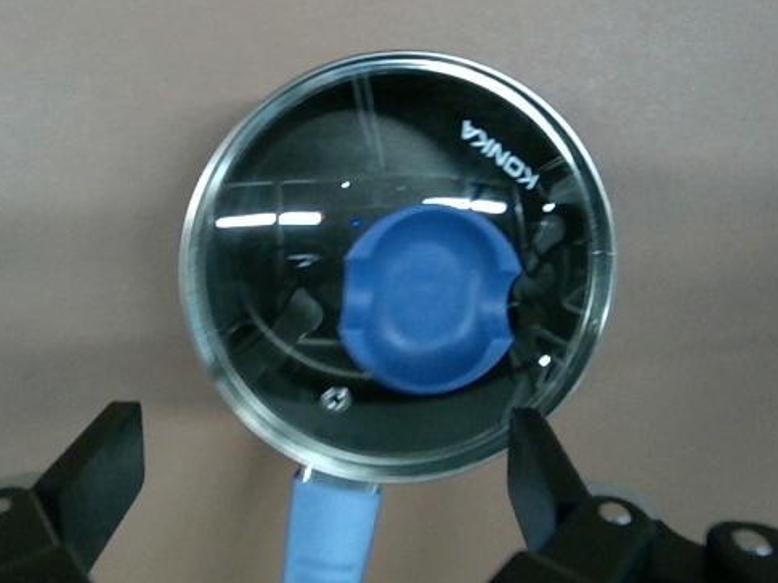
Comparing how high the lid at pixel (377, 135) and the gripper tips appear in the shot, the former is higher.
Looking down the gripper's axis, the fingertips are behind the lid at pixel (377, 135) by 3 inches.
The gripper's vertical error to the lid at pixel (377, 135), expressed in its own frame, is 3 inches up.
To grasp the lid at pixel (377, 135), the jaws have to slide right.
